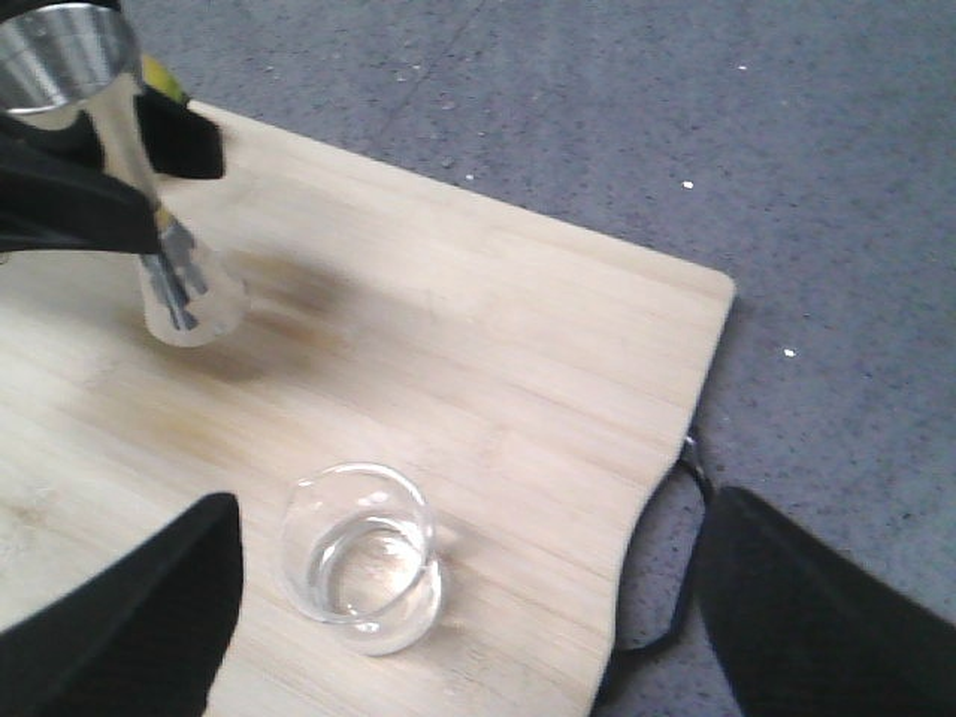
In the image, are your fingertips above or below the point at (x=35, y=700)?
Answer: Above.
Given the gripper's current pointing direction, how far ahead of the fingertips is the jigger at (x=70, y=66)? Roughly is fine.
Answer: 5 inches.
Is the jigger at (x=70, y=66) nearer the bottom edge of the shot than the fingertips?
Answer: No.
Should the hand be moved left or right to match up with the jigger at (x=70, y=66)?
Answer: Left.
